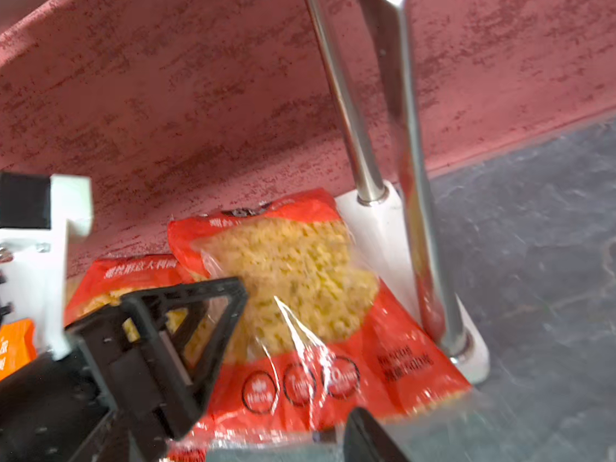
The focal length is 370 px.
How far does the point at [210, 45] lie from the point of view of this shot? Report lengths in mm. Number only.
380
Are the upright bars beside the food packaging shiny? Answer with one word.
Yes
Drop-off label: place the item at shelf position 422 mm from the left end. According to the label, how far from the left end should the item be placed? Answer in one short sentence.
The item should be placed 422 mm from the left end.
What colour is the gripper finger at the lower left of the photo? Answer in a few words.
Black
Depth to the point at [557, 365], please. Report lengths in mm. Number only.
304
Say the depth of the point at [3, 254]. Report lengths in mm. Number only.
162
The spot at [376, 237] is how far from the camera? Report lengths in mm. Number only.
349
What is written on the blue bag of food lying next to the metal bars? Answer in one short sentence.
The bag next to the metal bars is red and clear, not blue, and it has Chinese writing on it.
